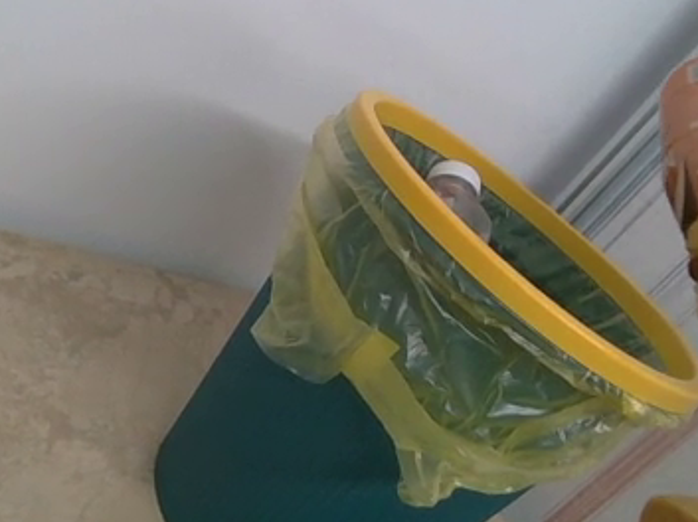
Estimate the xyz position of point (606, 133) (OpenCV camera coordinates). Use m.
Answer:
(0.299, -0.150, 0.960)

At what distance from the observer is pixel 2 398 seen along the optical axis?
1.704ft

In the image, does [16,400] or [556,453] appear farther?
[16,400]

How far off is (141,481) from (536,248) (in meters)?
0.351

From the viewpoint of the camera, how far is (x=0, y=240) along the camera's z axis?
65.9cm

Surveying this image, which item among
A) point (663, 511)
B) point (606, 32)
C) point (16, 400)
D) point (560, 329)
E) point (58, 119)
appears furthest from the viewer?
point (606, 32)

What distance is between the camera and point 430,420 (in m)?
0.394

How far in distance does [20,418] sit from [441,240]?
326mm

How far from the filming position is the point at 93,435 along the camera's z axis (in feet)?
1.808

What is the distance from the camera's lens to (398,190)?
405 millimetres

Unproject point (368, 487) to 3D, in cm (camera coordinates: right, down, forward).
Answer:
(1.1, 13.3, 45.9)

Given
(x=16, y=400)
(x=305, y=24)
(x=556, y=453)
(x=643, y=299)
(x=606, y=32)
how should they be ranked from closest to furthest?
1. (x=556, y=453)
2. (x=16, y=400)
3. (x=643, y=299)
4. (x=305, y=24)
5. (x=606, y=32)

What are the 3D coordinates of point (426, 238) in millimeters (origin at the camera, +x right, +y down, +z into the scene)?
(37, -11, 393)

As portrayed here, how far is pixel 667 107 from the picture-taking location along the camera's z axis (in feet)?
1.582

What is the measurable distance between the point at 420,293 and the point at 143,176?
16.47 inches

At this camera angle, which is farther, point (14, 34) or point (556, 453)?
point (14, 34)

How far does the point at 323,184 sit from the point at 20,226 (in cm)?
38.3

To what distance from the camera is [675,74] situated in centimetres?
49.3

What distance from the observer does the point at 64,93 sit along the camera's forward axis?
0.639 metres

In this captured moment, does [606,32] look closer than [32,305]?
No

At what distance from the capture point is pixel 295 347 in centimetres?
42.8

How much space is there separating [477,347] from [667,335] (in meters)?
0.210

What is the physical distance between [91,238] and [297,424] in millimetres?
384
